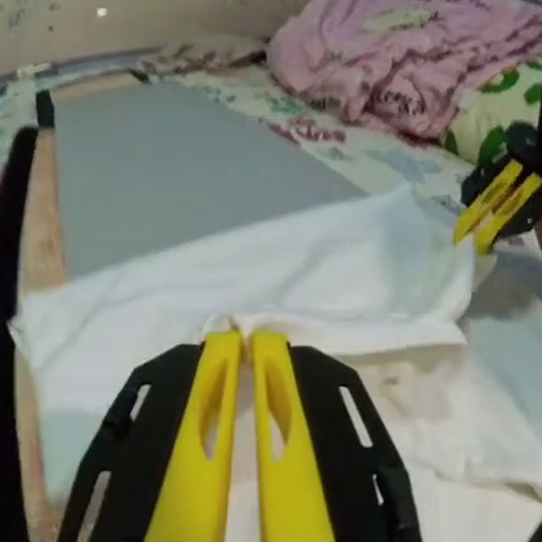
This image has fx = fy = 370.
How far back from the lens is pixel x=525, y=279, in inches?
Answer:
24.4 in
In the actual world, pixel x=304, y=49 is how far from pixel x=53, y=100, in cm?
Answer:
117.6 cm
